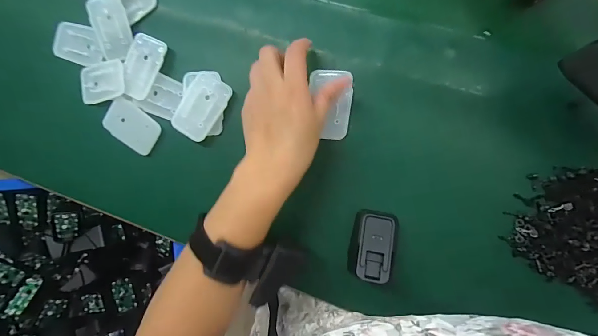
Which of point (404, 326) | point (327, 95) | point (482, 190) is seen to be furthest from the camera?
point (482, 190)

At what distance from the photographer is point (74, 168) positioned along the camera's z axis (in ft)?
2.13

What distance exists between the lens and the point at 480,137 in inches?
13.03

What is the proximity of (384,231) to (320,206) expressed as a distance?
2.81 inches

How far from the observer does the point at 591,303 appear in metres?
0.31

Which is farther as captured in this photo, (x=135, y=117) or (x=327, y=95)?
(x=135, y=117)

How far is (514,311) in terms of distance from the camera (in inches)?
12.58

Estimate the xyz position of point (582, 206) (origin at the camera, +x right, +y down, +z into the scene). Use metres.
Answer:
(0.250, 0.034, 0.303)

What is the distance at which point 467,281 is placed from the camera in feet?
1.12

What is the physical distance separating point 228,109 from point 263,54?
0.09m

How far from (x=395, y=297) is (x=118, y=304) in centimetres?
46.0

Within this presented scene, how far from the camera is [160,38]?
0.36m

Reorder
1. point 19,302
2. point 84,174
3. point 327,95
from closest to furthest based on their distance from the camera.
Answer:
point 327,95
point 19,302
point 84,174

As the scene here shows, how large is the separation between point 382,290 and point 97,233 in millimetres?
462

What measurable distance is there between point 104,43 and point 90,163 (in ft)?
1.30

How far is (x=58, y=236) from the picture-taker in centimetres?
53.8

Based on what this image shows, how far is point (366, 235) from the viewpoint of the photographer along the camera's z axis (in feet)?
1.06

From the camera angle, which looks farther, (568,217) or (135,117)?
(135,117)

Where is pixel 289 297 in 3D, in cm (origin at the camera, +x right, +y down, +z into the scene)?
(-1.3, 17.3, 44.5)

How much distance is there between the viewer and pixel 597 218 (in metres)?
0.30

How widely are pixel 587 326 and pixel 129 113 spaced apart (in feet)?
1.66

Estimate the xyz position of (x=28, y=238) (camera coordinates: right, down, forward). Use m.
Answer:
(-0.446, 0.116, 0.529)

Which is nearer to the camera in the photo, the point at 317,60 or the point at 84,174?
the point at 317,60
